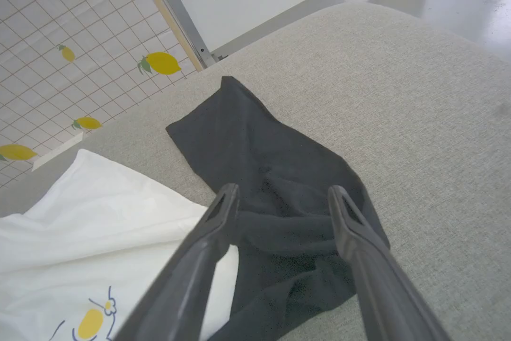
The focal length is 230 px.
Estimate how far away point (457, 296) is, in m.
0.15
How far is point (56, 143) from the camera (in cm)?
79.1
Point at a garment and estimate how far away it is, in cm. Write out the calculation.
Pixel: (242, 149)
Edges: (259, 100), (306, 319)
Apparent span = sqrt((306 - 259)**2 + (319 - 100)**2) = 224 px
True span ~ 21.1 cm
Depth = focal length * true span / apparent span = 230 * 21.1 / 224 = 21.7 cm
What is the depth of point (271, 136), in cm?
23.4
